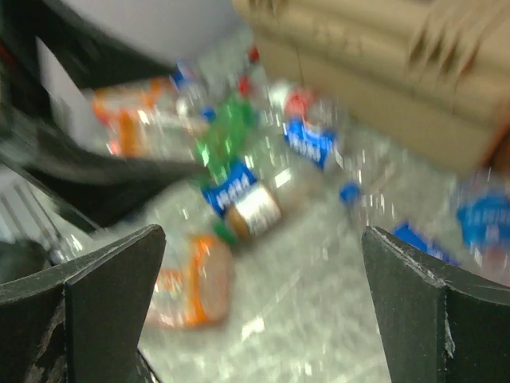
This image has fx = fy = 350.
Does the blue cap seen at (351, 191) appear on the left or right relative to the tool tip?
Right
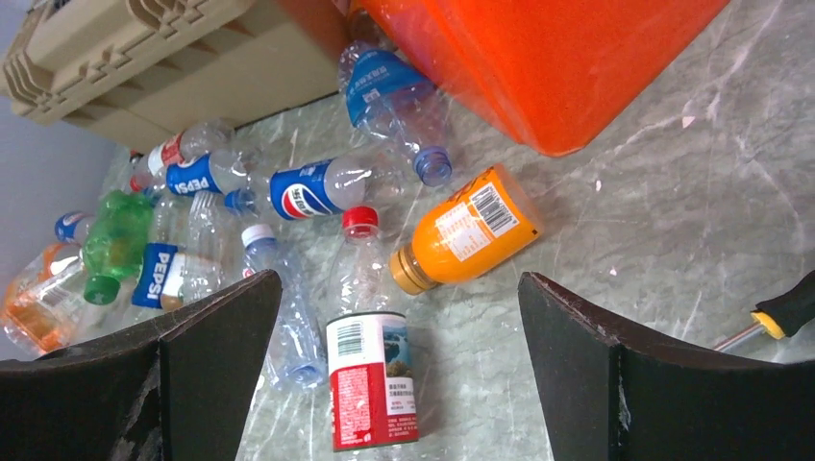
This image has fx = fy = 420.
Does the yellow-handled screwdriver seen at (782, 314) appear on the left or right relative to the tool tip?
Right
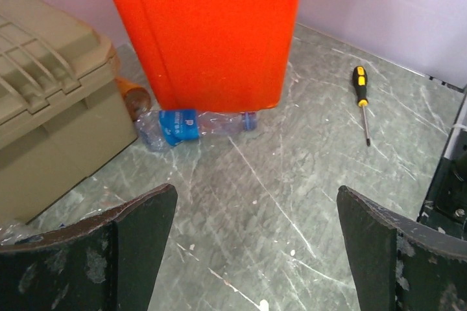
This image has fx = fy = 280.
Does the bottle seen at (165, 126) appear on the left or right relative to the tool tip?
Left
